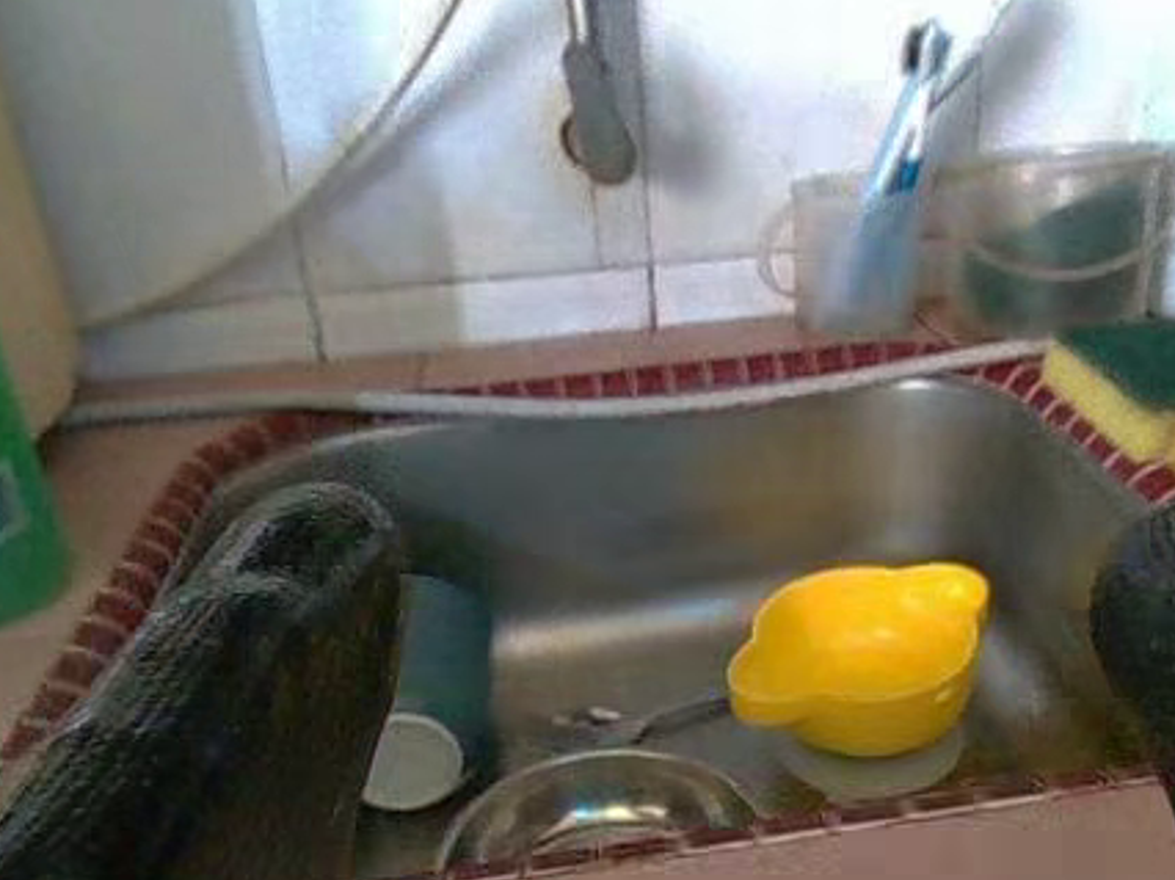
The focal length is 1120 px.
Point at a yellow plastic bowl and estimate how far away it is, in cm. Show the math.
Pixel: (859, 663)
Edge pixels: (735, 662), (975, 662)
Apparent span = 975 − 735 = 240 px
True span ≈ 10.9 cm
Distance from the camera = focal length × true span / apparent span = 1120 × 10.9 / 240 = 50.9 cm
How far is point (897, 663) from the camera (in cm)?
52.0
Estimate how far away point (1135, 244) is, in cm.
54.9
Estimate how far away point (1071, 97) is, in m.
0.628
